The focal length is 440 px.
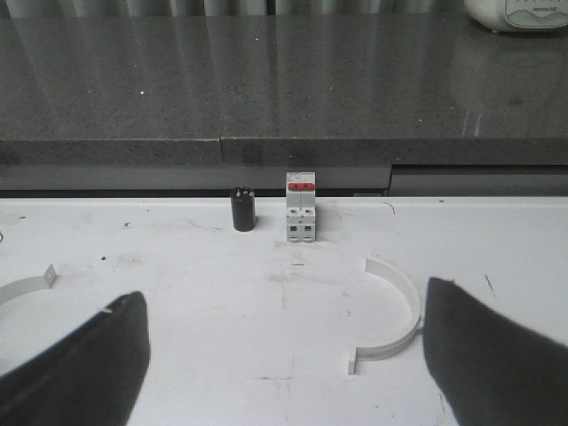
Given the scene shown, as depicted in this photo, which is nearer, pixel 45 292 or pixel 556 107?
pixel 45 292

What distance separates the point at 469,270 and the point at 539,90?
0.339 m

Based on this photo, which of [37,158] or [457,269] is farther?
[37,158]

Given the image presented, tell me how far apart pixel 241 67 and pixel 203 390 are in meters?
0.550

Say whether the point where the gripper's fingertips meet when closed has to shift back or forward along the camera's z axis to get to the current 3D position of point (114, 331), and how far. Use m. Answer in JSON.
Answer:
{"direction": "back", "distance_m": 0.021}

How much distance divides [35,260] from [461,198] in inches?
21.70

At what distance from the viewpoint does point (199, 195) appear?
627 mm

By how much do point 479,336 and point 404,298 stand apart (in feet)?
1.296

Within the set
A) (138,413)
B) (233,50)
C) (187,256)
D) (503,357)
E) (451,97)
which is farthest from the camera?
(233,50)

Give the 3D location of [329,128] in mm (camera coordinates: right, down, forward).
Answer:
(64, -98, 575)

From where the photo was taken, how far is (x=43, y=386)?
7.3cm

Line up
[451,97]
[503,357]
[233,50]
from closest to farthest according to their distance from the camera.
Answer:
[503,357], [451,97], [233,50]

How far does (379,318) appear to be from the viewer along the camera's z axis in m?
0.447

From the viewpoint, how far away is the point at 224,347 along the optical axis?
423 millimetres

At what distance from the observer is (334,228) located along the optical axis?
22.06 inches

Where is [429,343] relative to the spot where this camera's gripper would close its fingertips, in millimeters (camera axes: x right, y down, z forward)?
(36, 5, 1)

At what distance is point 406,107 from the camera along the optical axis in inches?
24.39

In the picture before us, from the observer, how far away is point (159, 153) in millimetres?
574

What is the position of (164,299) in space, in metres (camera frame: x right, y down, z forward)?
(-0.126, 0.104, 0.472)

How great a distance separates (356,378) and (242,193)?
25.0cm

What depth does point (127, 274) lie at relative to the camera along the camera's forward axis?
504mm

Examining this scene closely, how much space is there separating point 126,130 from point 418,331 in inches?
17.15

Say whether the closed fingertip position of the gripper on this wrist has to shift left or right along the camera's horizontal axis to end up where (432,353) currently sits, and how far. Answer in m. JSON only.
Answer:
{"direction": "right", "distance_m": 0.036}

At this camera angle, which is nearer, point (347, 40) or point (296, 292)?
point (296, 292)

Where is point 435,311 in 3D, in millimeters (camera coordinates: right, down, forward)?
(39, 28, 111)

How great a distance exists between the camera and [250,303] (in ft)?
1.527

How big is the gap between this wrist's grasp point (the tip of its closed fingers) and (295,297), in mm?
361
